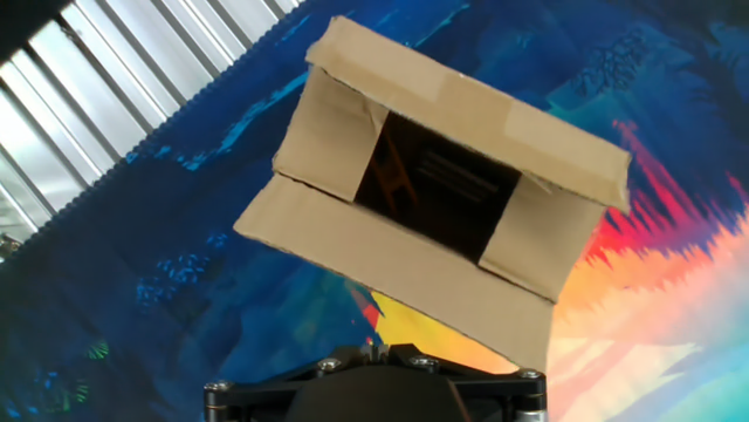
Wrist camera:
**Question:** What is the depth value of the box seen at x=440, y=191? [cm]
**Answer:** 46.4 cm

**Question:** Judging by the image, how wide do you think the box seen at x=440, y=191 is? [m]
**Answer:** 0.146 m

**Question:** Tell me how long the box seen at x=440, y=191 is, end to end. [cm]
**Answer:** 20.5 cm

